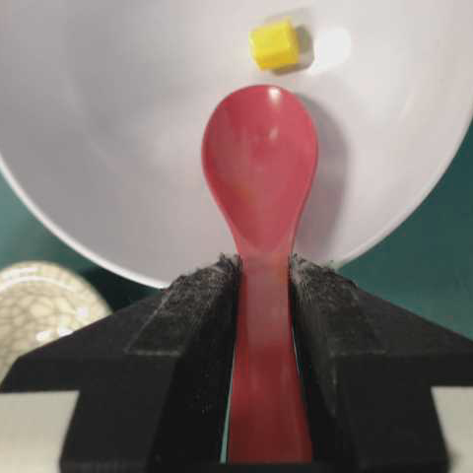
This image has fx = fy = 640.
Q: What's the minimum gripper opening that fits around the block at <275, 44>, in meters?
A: 0.017 m.
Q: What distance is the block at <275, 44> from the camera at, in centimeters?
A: 22.2 cm.
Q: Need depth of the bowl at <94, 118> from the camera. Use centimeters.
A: 21.8 cm.
